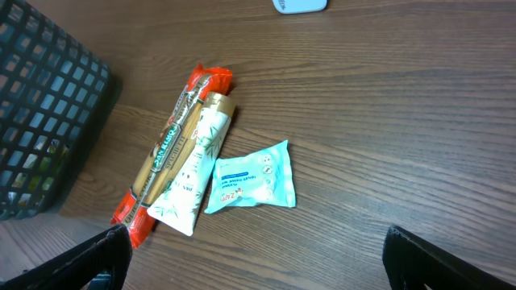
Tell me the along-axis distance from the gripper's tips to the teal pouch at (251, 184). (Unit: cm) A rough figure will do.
approximately 21 centimeters
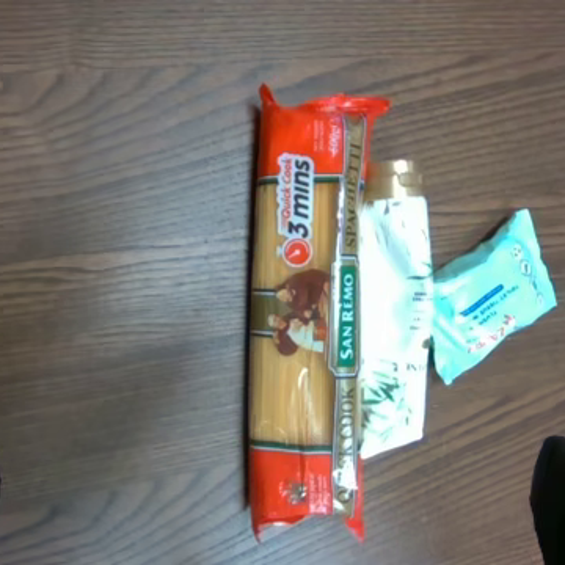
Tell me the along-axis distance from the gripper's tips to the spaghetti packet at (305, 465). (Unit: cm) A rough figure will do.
approximately 18 centimeters
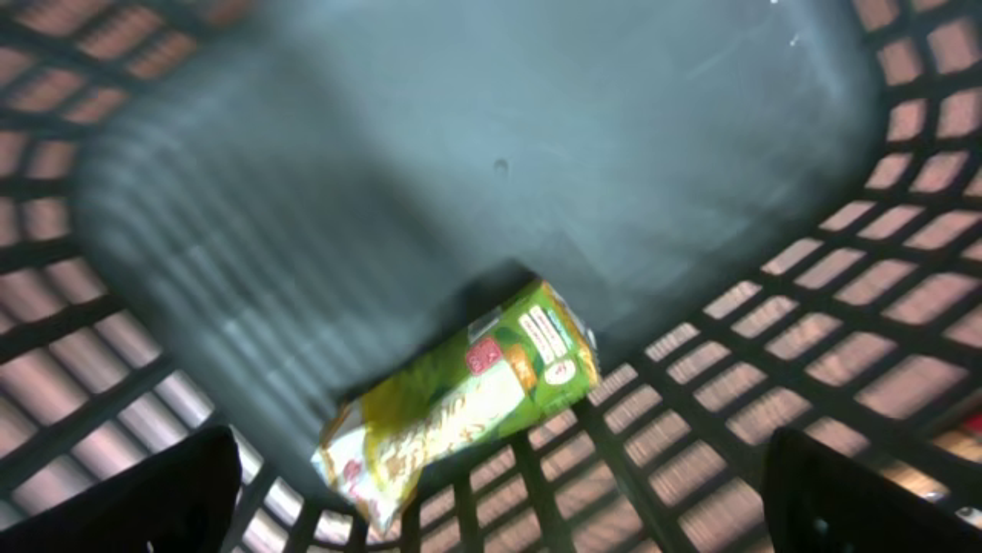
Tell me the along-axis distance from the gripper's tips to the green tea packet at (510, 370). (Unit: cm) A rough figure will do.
approximately 10 centimeters
